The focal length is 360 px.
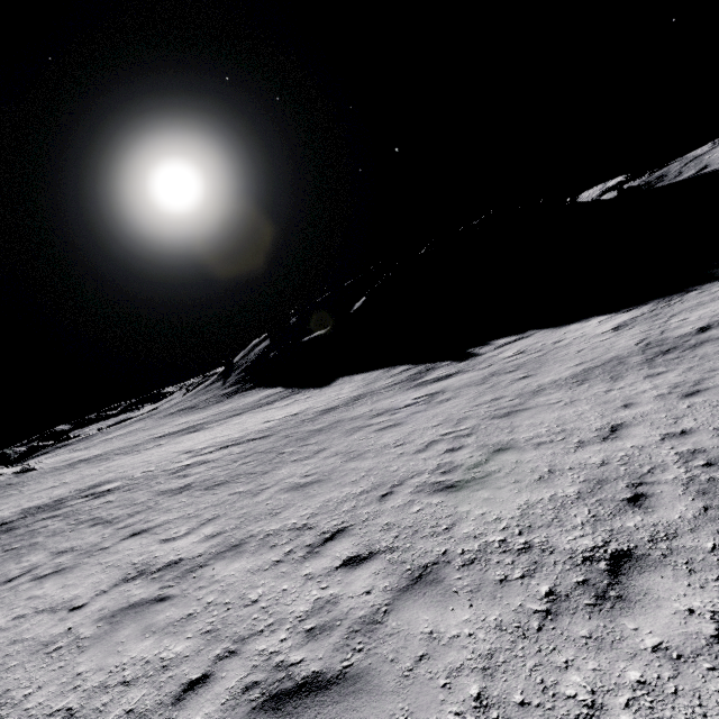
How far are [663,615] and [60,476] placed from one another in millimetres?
31467

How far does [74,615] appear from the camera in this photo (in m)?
6.19

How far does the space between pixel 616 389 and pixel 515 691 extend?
873cm

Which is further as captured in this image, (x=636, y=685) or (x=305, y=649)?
(x=305, y=649)

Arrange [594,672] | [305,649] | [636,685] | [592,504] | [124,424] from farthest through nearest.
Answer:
[124,424] > [592,504] > [305,649] > [594,672] > [636,685]

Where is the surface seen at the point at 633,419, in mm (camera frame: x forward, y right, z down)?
(7383, 5618, 1234)

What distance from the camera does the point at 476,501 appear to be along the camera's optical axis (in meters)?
6.01

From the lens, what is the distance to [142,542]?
865 cm

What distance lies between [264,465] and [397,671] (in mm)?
9651

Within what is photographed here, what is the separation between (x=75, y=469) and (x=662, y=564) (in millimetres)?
32963

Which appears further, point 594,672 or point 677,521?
point 677,521

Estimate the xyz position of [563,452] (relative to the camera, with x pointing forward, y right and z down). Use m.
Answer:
(6.86, 3.89, 1.77)

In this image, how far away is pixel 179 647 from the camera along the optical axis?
4.62 m

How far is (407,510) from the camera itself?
6406 mm

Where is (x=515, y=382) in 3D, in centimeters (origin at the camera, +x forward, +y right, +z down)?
(1334, 577, 85)

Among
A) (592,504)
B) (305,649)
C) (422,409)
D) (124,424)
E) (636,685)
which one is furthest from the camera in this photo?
(124,424)

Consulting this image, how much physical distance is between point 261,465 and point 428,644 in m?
9.80

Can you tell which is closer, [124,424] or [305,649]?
[305,649]

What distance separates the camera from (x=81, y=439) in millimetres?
69250

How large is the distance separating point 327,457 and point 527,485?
6.39 metres

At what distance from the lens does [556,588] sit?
3.82 metres

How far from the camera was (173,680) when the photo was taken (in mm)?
4105

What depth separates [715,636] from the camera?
2912mm
